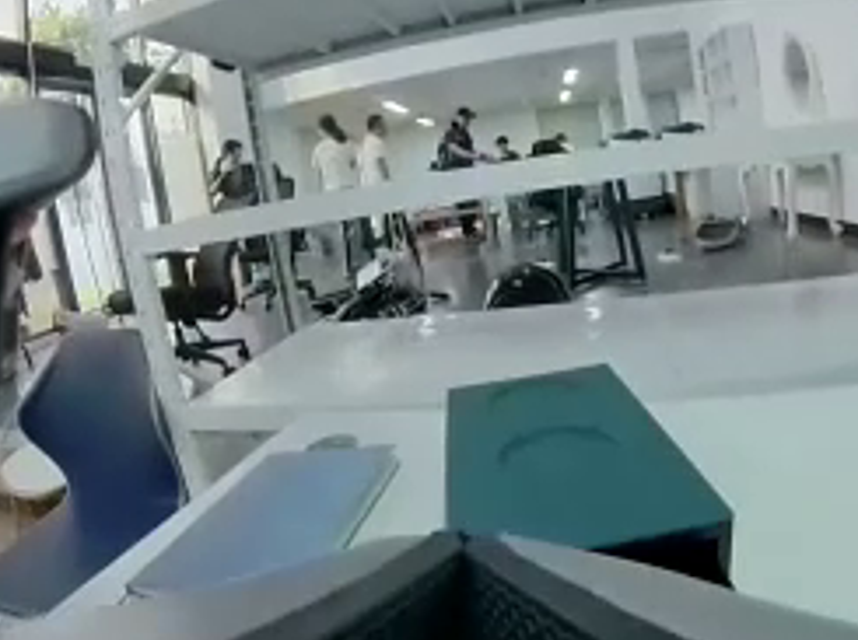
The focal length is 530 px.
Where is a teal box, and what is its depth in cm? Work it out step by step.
Location: (586, 463)
Opposite edges: (446, 456), (688, 456)
Size in pixels = 688 - 446 = 242 px
Real size ≈ 15.4 cm
Depth = focal length * real size / size in pixels = 530 * 15.4 / 242 = 33.7 cm
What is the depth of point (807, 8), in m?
3.110
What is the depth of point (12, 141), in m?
0.114
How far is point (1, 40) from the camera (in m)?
3.390
